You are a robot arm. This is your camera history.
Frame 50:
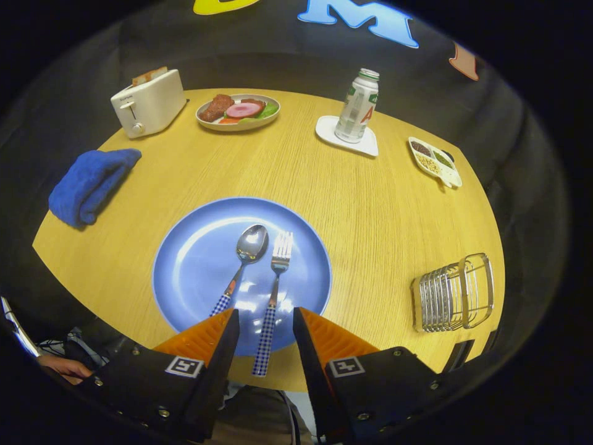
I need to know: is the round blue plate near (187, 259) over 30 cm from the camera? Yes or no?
no
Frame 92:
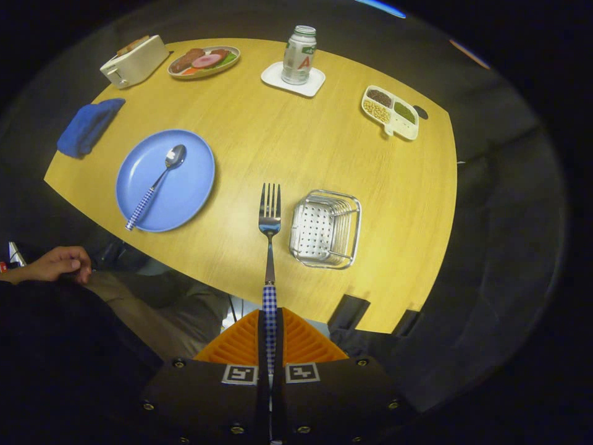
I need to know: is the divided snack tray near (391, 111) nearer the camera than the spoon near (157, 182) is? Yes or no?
no
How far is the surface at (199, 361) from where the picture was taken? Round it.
roughly 6 cm
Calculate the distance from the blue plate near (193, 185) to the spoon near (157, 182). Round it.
roughly 7 cm
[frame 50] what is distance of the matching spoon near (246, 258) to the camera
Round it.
roughly 23 cm
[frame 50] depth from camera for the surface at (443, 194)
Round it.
roughly 37 cm
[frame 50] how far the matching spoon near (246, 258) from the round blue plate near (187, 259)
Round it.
roughly 7 cm
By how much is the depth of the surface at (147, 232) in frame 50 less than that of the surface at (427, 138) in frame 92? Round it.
17 cm
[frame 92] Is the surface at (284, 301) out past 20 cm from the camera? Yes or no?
yes
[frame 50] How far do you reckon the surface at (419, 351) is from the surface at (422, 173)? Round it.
roughly 41 cm
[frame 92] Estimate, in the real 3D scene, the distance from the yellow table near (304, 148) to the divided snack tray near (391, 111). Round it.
roughly 26 cm
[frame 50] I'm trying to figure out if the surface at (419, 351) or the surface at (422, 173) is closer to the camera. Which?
the surface at (419, 351)
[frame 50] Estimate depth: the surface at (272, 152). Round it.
roughly 35 cm
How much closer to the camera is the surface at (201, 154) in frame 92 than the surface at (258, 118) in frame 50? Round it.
8 cm
